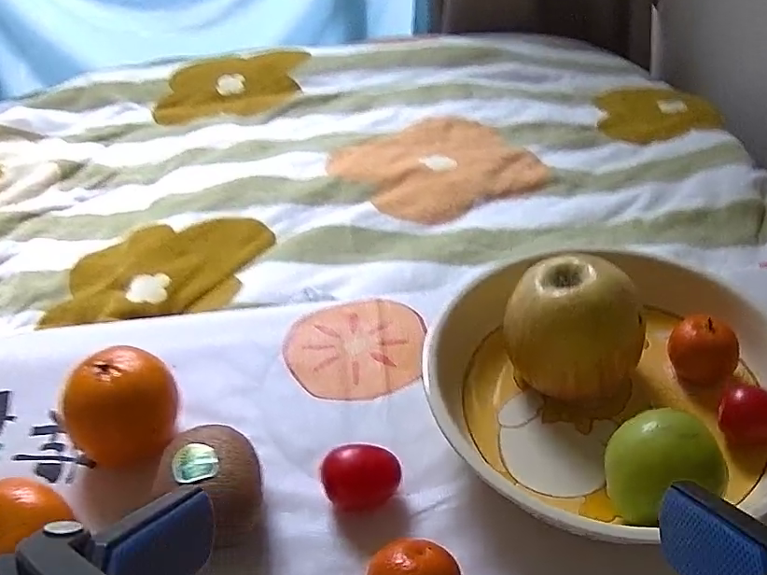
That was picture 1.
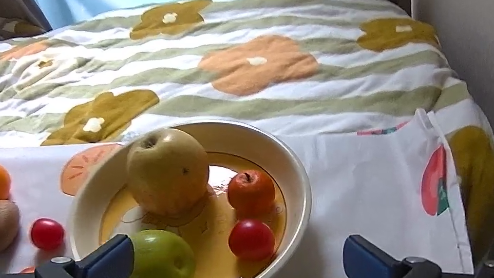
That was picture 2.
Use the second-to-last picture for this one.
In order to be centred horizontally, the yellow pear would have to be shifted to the left.
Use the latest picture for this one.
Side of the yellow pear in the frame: left.
